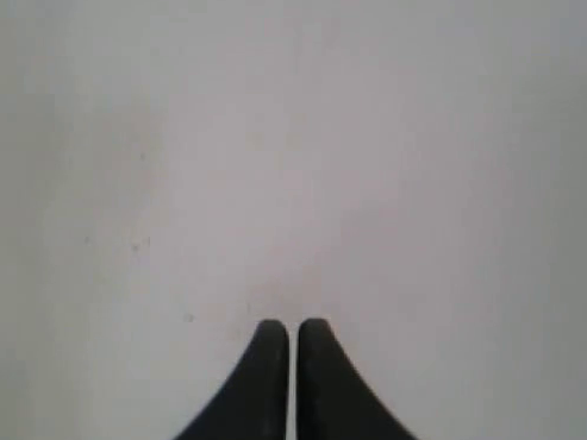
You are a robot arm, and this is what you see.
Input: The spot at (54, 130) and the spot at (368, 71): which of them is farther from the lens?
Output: The spot at (54, 130).
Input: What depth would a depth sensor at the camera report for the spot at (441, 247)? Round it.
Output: About 69 centimeters.
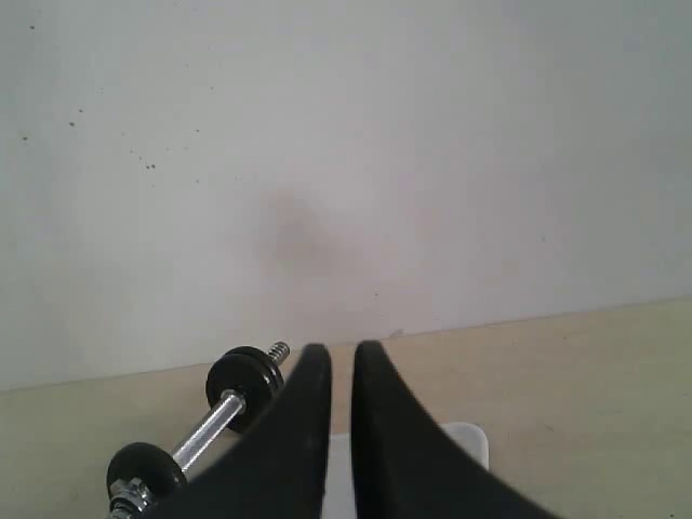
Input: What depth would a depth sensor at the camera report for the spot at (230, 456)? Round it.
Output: About 7 centimeters.
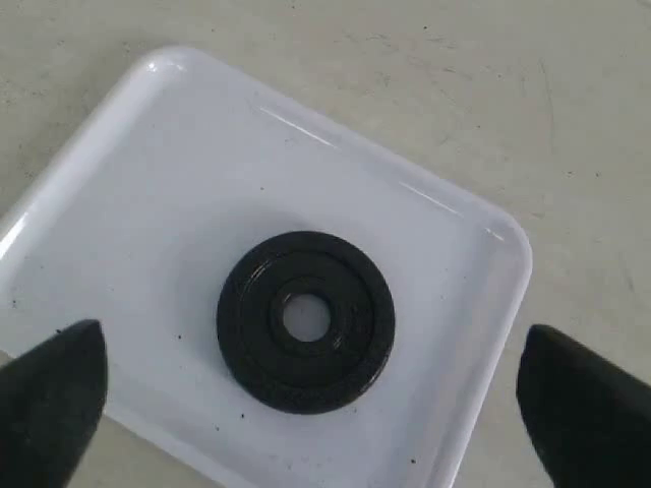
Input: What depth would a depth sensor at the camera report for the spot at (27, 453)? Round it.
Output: About 9 centimeters.
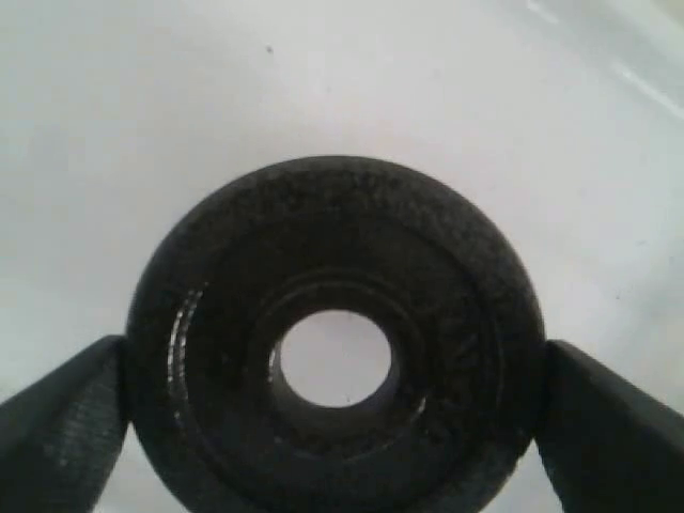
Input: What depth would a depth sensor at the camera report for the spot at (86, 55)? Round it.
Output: About 14 centimeters.
